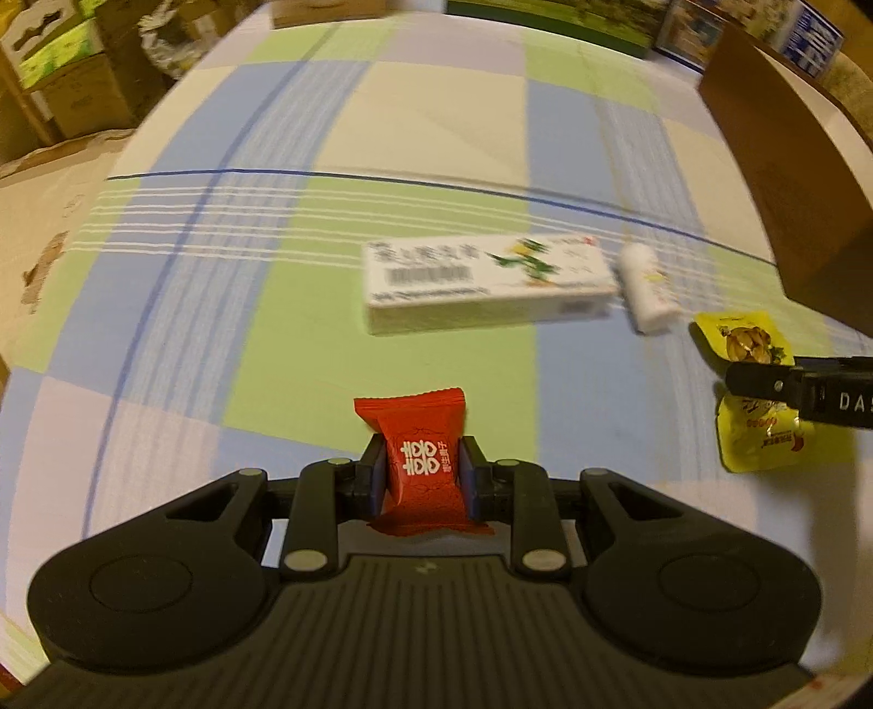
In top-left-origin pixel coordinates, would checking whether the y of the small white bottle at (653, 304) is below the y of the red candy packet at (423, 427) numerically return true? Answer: Yes
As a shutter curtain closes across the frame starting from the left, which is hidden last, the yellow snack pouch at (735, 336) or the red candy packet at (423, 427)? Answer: The yellow snack pouch
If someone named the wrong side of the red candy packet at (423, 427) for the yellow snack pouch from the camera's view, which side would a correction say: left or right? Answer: Right
